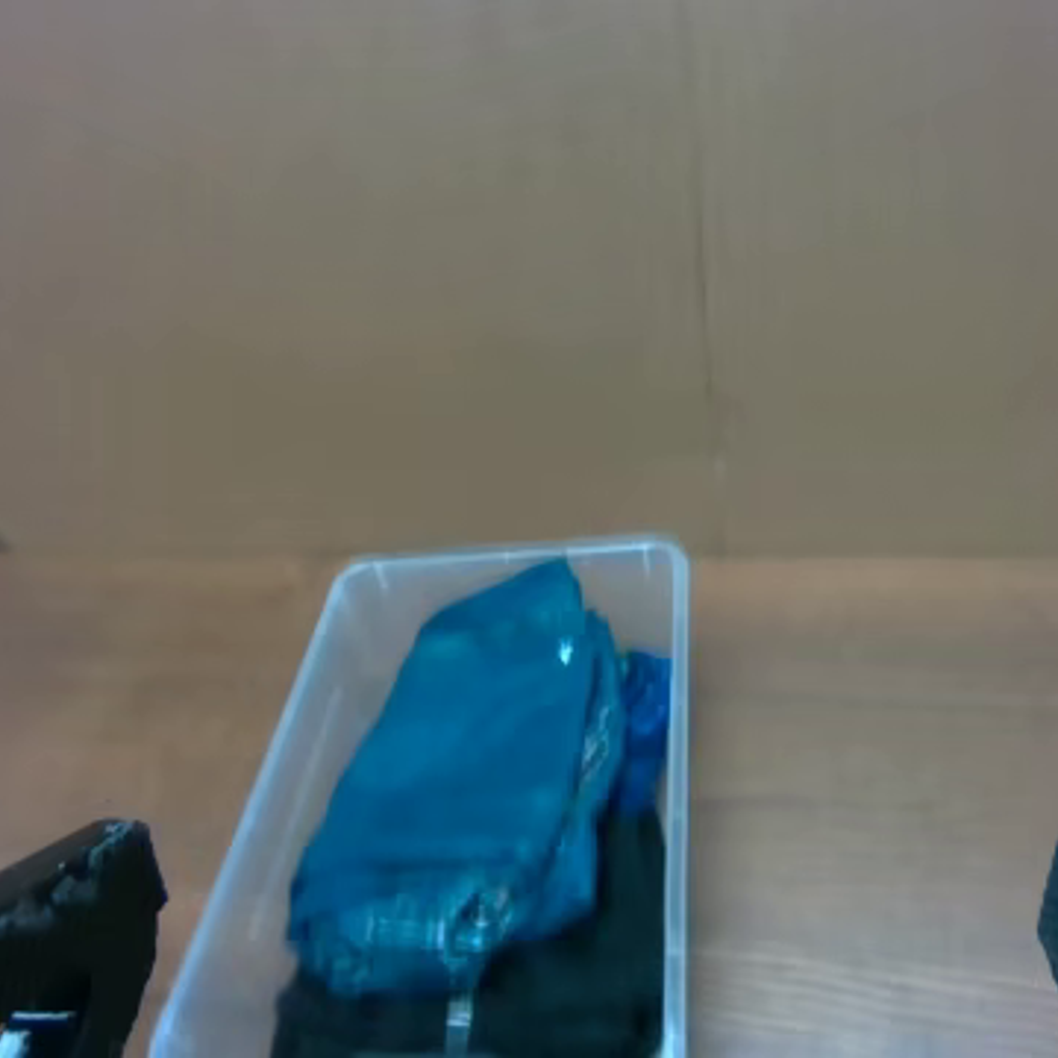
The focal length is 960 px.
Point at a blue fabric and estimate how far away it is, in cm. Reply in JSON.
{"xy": [448, 862], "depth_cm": 53.0}
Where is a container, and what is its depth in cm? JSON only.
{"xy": [389, 589], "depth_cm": 77.3}
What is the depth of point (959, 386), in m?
0.755
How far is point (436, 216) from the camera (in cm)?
74.7
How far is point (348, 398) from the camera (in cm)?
87.3
